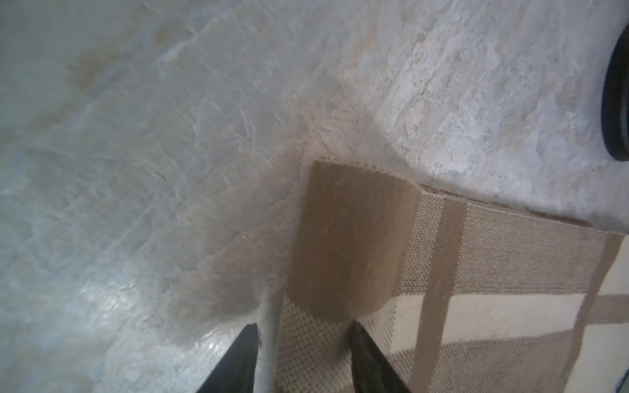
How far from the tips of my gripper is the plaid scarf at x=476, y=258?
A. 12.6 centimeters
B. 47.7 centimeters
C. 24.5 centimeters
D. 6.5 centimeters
A. 12.6 centimeters

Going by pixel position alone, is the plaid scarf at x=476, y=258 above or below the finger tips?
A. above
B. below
A. above

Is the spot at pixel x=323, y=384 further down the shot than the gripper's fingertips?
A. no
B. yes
B. yes

